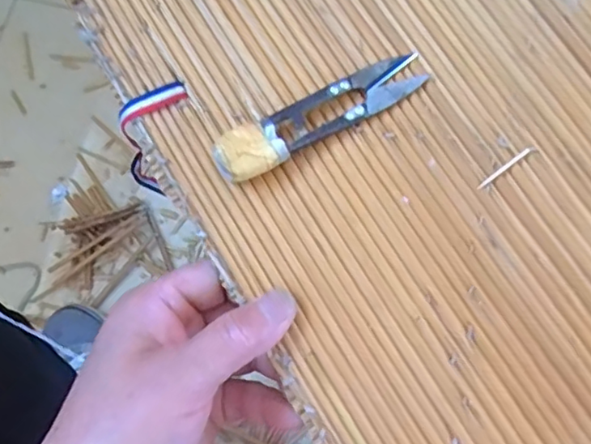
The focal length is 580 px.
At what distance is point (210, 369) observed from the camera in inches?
8.57

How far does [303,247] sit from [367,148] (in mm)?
53

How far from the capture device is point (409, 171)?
0.257 m

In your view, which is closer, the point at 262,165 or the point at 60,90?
the point at 262,165

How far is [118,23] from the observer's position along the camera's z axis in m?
0.276

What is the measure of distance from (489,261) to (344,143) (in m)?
0.081

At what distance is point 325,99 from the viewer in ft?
0.851

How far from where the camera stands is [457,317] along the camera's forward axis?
0.790ft

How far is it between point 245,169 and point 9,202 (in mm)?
577

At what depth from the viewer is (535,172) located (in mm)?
256

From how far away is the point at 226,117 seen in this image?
26.3cm

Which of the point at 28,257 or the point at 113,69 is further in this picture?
the point at 28,257

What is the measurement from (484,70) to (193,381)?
0.188 meters

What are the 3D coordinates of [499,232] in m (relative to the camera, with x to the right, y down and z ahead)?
(0.087, 0.005, 0.249)

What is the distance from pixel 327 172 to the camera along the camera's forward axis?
256 mm

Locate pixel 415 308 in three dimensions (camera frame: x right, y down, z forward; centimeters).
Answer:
(5.0, 3.6, 24.2)

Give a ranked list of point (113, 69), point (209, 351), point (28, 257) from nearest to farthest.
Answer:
point (209, 351)
point (113, 69)
point (28, 257)

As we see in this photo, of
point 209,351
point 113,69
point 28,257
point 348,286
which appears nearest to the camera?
point 209,351

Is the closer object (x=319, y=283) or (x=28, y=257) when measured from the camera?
(x=319, y=283)

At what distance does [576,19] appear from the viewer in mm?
276

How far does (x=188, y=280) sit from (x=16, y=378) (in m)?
0.133

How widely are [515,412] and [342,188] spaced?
0.115 m

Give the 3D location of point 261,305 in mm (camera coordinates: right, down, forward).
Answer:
(-14, 34, 234)
